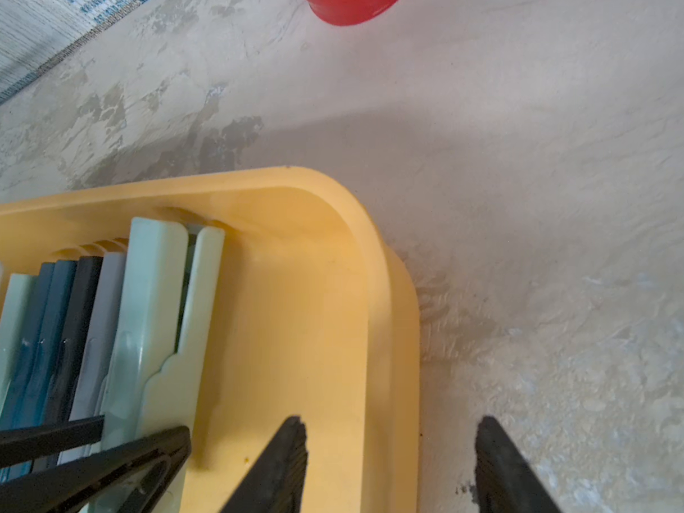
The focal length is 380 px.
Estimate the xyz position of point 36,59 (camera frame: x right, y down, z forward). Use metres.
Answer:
(-0.364, -0.224, 0.496)

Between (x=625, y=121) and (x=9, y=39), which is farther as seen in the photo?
(x=9, y=39)

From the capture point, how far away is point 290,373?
0.698 ft

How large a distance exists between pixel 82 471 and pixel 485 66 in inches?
9.53

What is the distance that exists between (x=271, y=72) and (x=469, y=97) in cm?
15.0

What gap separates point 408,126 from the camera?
20.4cm

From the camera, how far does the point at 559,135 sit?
0.528 ft

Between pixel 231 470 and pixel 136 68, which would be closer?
pixel 231 470

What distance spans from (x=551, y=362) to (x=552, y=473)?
0.039m

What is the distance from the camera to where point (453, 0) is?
20.2 centimetres

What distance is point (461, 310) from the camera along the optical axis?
17.3 cm

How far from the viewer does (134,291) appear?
0.205 meters

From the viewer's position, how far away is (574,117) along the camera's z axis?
159 mm

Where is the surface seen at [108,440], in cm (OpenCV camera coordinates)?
(-11.0, 8.2, 20.5)

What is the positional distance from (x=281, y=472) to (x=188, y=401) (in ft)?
0.512

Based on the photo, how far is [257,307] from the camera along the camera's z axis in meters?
0.233

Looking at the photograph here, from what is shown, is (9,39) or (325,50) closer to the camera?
(325,50)

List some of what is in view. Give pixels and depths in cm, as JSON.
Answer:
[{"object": "mint green pruning plier", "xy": [184, 363], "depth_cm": 21.4}]
